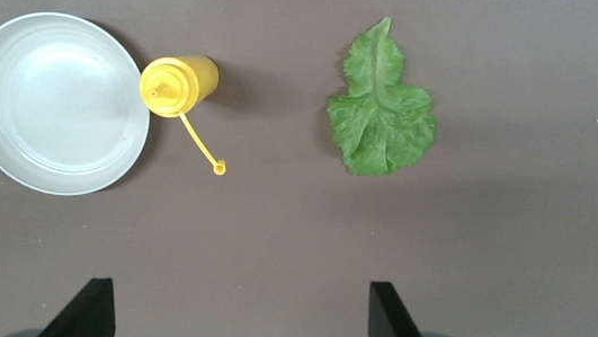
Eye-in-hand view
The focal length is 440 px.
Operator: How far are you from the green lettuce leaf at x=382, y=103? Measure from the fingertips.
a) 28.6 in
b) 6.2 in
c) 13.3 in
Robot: c
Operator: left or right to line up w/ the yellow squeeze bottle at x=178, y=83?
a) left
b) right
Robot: a
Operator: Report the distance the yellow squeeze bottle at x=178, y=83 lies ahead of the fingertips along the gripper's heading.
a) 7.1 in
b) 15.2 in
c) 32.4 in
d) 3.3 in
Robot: a
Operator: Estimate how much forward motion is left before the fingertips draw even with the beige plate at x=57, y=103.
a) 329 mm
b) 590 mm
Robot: a
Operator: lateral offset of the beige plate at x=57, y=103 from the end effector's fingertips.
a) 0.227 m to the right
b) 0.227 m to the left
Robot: b
